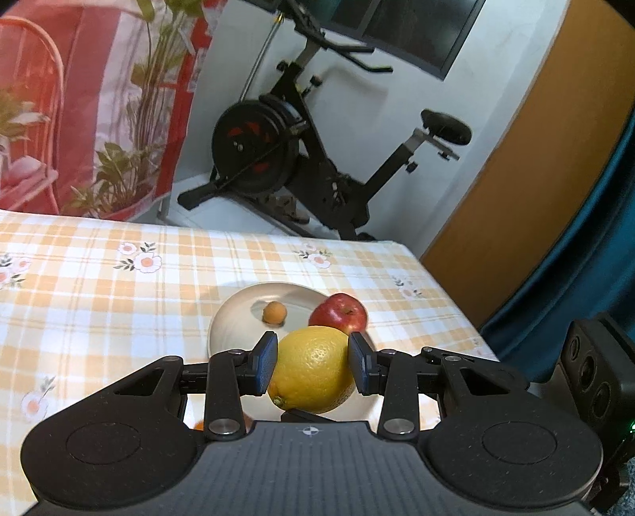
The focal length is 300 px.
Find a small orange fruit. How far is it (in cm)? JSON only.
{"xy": [274, 312], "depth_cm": 33.4}
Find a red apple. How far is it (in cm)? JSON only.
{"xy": [337, 314], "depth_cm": 32.1}
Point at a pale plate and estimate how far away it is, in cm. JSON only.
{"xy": [238, 306], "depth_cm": 32.6}
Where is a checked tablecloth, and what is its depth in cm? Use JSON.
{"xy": [99, 302], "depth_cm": 26.6}
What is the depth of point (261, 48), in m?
1.240
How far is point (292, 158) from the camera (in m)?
1.226
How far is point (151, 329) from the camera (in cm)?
27.5
